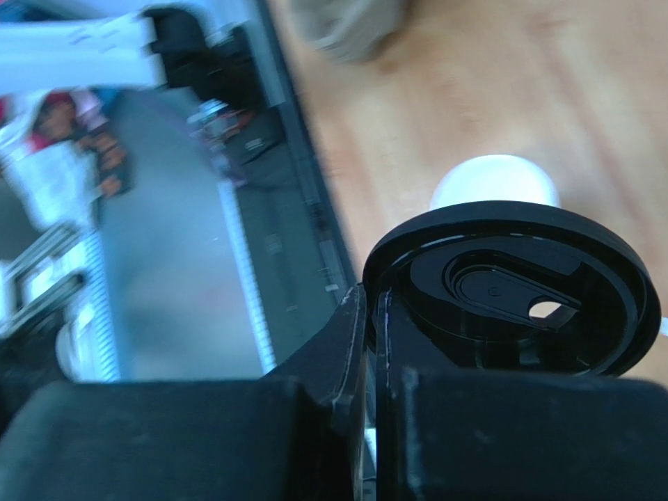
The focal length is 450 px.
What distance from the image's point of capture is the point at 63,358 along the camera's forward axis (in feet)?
2.732

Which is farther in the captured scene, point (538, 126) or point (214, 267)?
point (214, 267)

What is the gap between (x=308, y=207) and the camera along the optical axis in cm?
54.8

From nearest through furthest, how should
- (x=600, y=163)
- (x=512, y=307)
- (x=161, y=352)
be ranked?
1. (x=512, y=307)
2. (x=600, y=163)
3. (x=161, y=352)

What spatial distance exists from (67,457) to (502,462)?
30 mm

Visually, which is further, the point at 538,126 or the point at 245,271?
the point at 245,271

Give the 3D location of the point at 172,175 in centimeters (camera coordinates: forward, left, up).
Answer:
(69.3, 24.0, 11.2)

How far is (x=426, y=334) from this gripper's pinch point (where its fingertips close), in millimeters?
23

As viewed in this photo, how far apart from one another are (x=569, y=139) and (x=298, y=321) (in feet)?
1.134

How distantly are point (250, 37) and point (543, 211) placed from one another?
24.14 inches

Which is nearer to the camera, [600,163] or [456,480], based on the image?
[456,480]

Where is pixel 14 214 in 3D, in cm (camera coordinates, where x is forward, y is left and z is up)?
(97.1, 65.3, 7.4)

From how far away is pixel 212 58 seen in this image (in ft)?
1.855

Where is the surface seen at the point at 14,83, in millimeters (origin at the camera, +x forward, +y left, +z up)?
(483, 325, 171)

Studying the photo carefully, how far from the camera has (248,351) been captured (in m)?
0.575

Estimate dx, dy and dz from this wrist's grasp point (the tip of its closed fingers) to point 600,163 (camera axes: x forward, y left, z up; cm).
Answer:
(21.5, -21.6, 9.1)

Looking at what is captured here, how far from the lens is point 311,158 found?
54.8cm

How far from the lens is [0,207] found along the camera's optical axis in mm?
1014

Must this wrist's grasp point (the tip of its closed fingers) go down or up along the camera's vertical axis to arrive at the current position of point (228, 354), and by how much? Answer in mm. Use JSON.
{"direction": "down", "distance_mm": 118}

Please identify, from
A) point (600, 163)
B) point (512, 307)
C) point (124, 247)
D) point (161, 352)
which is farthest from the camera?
point (124, 247)

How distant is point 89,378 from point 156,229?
11.46 inches

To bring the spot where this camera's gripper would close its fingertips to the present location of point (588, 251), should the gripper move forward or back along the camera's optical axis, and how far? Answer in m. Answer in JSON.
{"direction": "back", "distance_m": 0.039}

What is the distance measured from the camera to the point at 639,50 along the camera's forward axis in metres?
0.353

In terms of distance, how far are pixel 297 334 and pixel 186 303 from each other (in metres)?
0.201

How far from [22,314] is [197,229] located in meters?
0.480

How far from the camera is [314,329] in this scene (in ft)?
1.715

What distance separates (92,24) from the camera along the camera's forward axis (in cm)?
48.9
